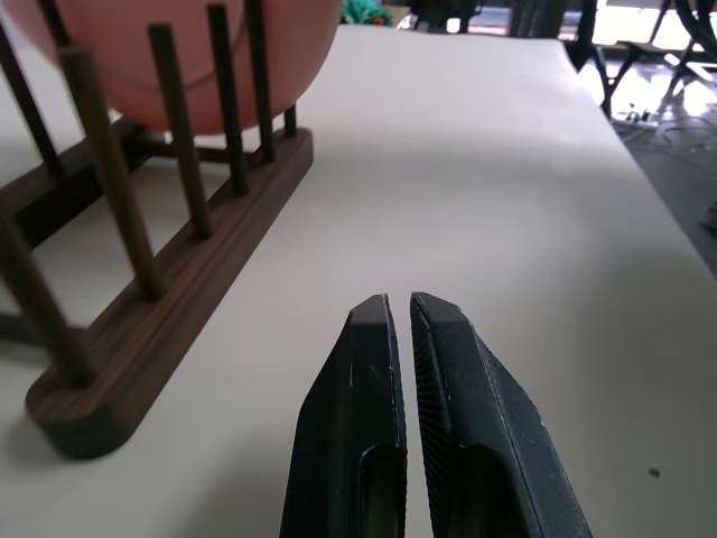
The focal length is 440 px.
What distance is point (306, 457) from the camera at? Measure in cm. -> 6.1 cm
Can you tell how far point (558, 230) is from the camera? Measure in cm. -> 24.4 cm
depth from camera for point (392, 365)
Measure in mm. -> 73 mm
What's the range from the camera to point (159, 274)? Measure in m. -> 0.160 m
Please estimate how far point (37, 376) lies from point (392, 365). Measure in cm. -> 15.0 cm
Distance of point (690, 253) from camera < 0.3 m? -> Yes
